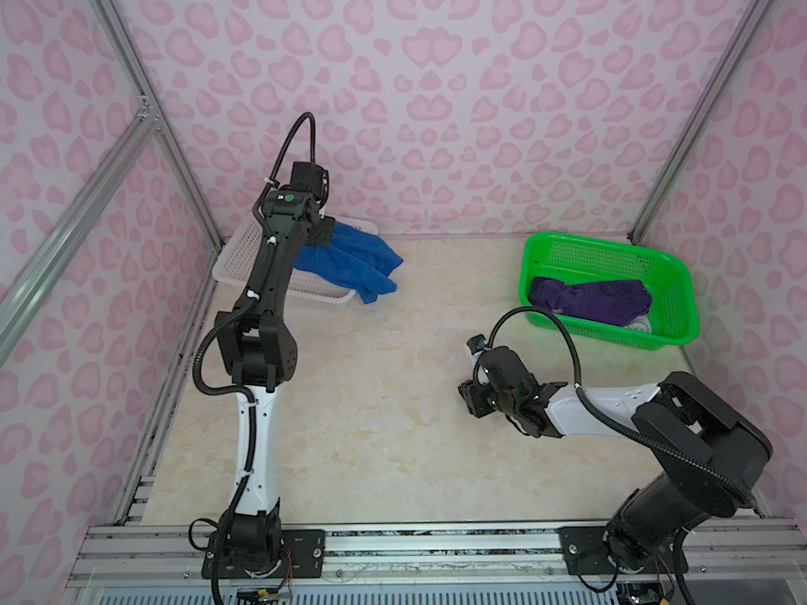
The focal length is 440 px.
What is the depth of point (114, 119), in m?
0.858
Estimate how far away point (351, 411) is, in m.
0.915
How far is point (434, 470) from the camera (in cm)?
84.3
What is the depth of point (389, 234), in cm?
124.2
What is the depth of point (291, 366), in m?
0.660
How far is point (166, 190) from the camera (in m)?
1.029
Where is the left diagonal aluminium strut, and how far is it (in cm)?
(136, 131), 88.1 cm
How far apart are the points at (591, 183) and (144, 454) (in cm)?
120.8
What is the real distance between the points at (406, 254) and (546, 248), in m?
0.363
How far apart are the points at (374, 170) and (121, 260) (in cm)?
59.0
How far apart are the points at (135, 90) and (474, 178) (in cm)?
77.6
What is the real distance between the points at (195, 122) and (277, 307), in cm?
61.1
